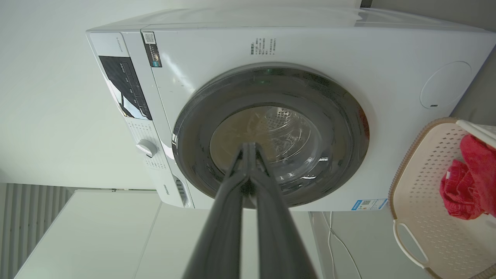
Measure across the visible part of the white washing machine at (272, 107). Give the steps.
Physical size ~ 81.5 cm
Edges: (117, 105), (451, 111)
Size in pixels = sqrt((451 - 117)**2 + (111 - 105)**2) = 334 px
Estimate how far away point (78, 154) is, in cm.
140.0
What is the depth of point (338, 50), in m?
0.362
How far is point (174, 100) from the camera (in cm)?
43.7
